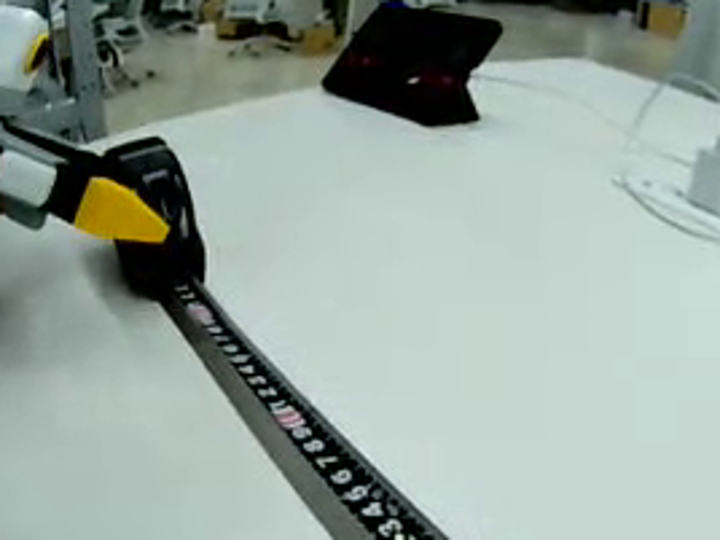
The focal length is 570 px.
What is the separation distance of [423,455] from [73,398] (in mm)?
175

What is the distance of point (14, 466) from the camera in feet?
0.72

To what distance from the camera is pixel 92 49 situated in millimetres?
954

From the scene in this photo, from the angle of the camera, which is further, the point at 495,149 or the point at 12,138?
the point at 495,149

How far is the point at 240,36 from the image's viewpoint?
4.47m

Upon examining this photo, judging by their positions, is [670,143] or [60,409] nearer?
[60,409]

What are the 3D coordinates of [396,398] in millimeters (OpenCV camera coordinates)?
(17, 60, 260)

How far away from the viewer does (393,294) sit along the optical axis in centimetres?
33.2

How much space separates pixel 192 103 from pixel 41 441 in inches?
123.65

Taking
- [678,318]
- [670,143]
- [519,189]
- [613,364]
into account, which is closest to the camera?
[613,364]

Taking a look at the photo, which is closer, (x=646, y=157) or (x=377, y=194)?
(x=377, y=194)

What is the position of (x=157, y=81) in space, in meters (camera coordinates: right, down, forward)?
(-1.389, -1.300, 3.577)

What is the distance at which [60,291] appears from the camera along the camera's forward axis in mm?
342

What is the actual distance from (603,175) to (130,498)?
469 millimetres

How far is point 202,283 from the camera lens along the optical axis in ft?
1.09

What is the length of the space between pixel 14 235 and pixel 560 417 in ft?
1.43

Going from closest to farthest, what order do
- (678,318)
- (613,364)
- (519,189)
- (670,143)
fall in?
(613,364), (678,318), (519,189), (670,143)

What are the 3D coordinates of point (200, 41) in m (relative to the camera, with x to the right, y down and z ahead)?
(-1.396, -1.999, 4.540)

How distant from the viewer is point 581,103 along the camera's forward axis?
712 millimetres

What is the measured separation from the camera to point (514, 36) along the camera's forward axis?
410.5 centimetres

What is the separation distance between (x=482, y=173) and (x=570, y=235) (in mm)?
119

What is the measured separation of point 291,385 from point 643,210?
0.34 meters

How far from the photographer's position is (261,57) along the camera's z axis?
403.2 centimetres
